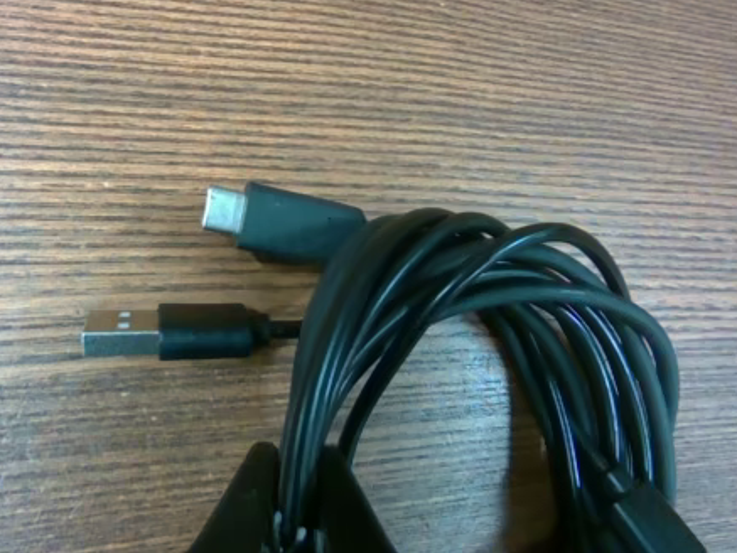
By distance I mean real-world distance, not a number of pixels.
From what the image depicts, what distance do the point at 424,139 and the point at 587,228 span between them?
0.050 metres

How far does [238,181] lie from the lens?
0.111m

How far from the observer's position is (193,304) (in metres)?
0.103

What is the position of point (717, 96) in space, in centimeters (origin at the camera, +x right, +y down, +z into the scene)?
(10.2, -5.3, 17.3)

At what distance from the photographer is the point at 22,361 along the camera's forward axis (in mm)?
91

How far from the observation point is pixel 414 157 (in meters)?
0.129

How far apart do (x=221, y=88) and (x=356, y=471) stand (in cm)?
8.5

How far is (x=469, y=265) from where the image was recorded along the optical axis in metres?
0.102

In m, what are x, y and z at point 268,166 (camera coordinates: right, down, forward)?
(-0.021, -0.023, 0.114)

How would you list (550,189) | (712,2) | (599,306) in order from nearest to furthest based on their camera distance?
1. (599,306)
2. (550,189)
3. (712,2)

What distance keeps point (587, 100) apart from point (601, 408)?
0.264ft

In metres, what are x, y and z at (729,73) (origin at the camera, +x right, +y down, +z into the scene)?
(0.107, -0.061, 0.177)

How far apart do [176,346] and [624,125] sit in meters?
0.131

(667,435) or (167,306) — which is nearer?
(167,306)

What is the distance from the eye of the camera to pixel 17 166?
0.308ft

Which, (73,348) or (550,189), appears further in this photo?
(550,189)

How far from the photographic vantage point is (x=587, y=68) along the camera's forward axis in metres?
0.154

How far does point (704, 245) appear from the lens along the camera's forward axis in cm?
16.4

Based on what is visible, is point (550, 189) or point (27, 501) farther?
point (550, 189)

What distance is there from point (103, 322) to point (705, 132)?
0.558ft

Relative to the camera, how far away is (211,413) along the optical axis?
0.103 metres

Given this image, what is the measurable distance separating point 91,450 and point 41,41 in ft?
0.257

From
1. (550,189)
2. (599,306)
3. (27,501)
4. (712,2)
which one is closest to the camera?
(27,501)
